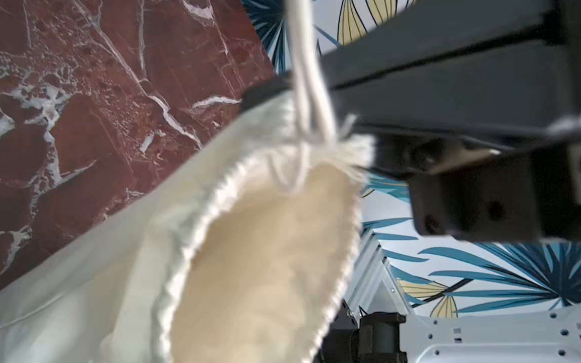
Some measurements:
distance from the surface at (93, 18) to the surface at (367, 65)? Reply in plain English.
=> Straight-line distance, the surface at (93, 18) to the surface at (367, 65): 17.7 in.
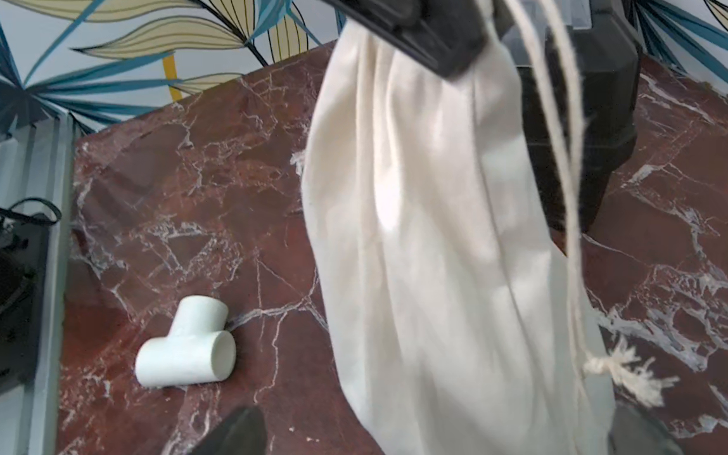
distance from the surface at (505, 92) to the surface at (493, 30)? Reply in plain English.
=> Straight-line distance, the surface at (505, 92) to the surface at (493, 30): 0.5 in.
